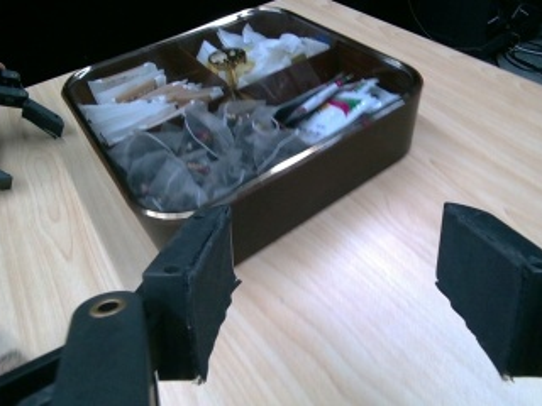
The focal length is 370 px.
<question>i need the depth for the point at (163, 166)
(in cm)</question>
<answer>27.4</answer>
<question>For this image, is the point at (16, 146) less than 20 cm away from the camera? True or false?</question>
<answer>False</answer>
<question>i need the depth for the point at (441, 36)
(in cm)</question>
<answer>152.0</answer>
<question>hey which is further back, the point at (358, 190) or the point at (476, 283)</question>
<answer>point at (358, 190)</answer>
